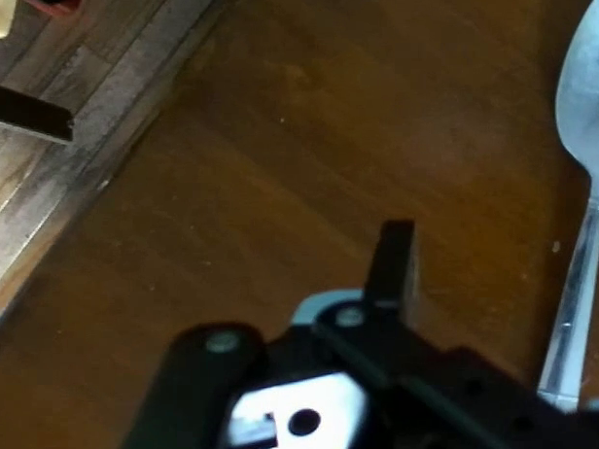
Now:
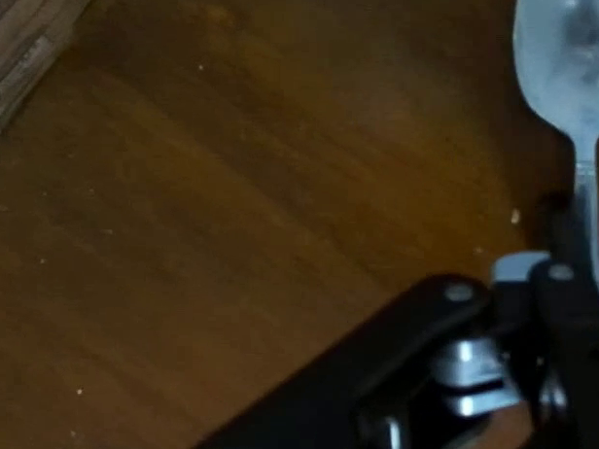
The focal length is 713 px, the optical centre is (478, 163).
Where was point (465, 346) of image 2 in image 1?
moved
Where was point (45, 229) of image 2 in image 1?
[152, 261]
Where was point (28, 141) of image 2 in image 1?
[136, 185]
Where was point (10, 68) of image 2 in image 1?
[53, 77]
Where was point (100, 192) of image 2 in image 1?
[198, 229]
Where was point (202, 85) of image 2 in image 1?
[283, 134]
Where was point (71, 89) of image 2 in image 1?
[171, 140]
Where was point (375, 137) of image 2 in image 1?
[433, 178]
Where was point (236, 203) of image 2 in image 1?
[314, 237]
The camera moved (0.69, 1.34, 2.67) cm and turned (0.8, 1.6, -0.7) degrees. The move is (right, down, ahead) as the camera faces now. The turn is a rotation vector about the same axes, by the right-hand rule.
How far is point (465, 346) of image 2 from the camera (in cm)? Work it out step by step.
Match in image 1: it moved, so can't triangulate
Depth: about 11.6 cm
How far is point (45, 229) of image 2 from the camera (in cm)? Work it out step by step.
Match in image 1: (152, 261)
Lens distortion: small
With the camera's turn undone = (152, 261) rotated by (-0.8, -1.6, 0.7) degrees = (126, 268)
Parallax in x = 126 - 45 = 81 px
Pixels from centre = 126 - 478 = -352 px
Depth = (focal length * move right - pixels from centre * move ahead) / parallax = (713 * 0.69 - (-352) * 2.67) / 81 = (491.97 - (-939.84)) / 81 = 1431.81 / 81 = 17.7 cm
